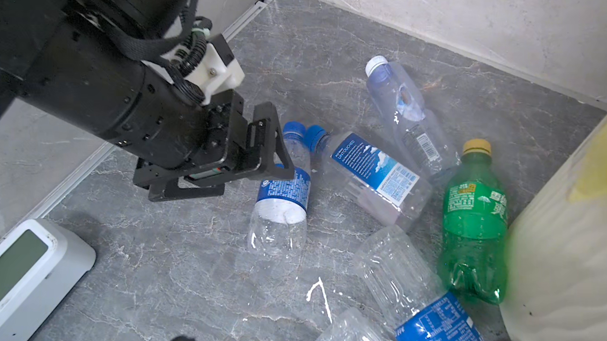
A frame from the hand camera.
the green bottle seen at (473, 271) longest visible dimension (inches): 6
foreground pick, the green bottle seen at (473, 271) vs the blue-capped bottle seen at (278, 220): green bottle
